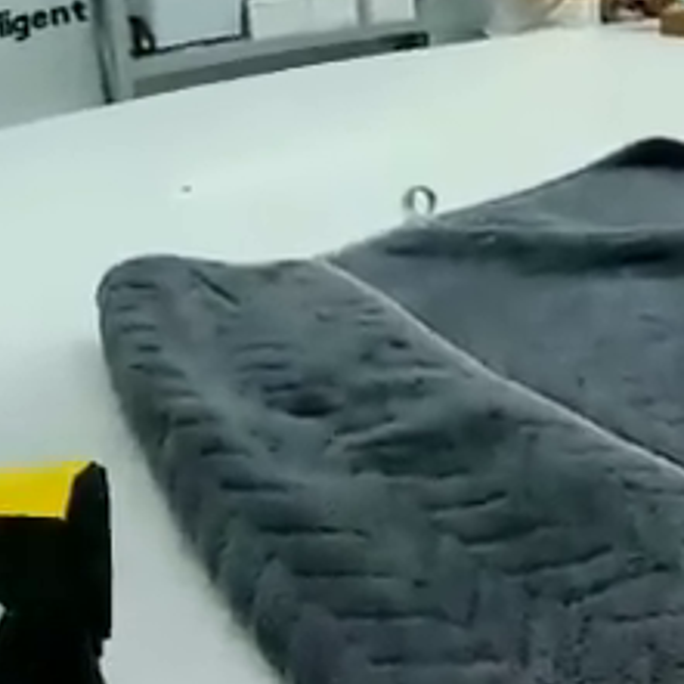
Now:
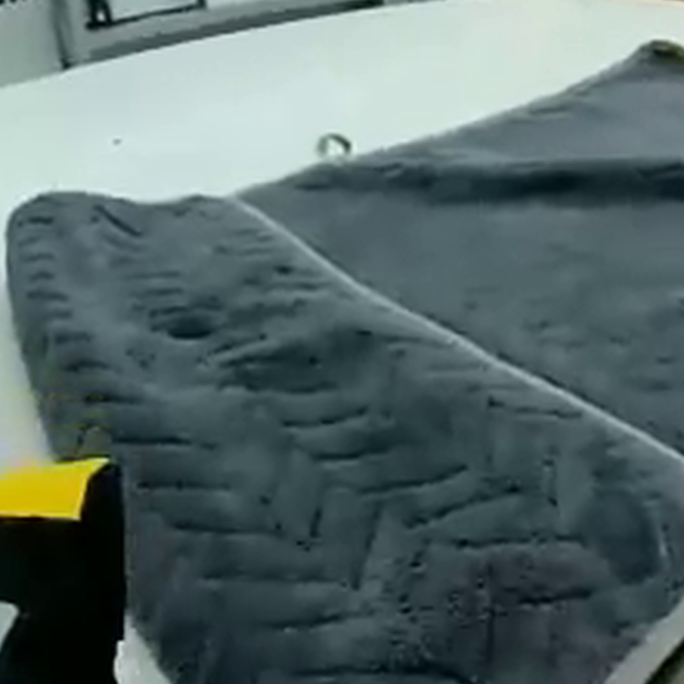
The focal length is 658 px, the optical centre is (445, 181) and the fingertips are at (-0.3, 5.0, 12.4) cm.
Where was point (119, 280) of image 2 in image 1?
[225, 351]
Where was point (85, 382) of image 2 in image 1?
[218, 467]
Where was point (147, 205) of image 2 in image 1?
[237, 268]
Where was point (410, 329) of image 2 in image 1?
[535, 410]
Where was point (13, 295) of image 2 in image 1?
[112, 362]
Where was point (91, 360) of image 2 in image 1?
[221, 444]
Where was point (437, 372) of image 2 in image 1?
[573, 455]
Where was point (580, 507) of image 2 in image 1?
out of view
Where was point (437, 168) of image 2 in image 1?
[529, 236]
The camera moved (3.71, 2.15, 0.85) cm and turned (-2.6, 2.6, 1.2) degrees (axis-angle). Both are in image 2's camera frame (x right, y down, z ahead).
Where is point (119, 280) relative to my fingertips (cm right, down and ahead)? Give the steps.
In image 1: (225, 351)
Lens distortion: too large to triangulate
Depth by eye ≈ 25.9 cm
Right of the camera ≈ -14.2 cm
Down from the camera ≈ 4.3 cm
Offset = (right, down, depth) − fingertips = (-14.2, 4.3, 25.9) − (-0.3, 5.0, 12.4) = (-13.9, -0.7, 13.5) cm
Would the fingertips close on that exact spot? no
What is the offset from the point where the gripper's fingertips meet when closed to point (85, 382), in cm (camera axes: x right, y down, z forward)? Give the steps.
In image 1: (218, 467)
Lens distortion: too large to triangulate
Depth by eye ≈ 18.6 cm
Right of the camera ≈ -11.9 cm
Down from the camera ≈ 6.6 cm
Offset = (right, down, depth) − fingertips = (-11.9, 6.6, 18.6) − (-0.3, 5.0, 12.4) = (-11.6, 1.6, 6.2) cm
Would the fingertips close on that exact spot? no
